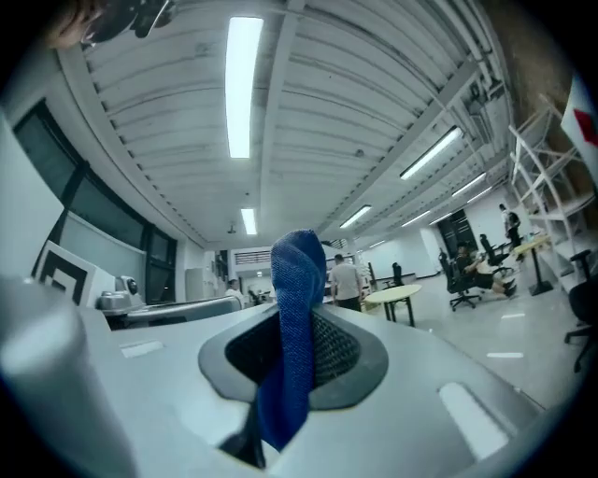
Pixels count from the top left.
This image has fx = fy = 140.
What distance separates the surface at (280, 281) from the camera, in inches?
3.7
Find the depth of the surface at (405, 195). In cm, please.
320.3
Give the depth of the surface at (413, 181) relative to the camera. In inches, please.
103.1
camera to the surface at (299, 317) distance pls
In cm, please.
8.0
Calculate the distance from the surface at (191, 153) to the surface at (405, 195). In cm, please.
460.2
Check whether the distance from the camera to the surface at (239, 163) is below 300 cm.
yes
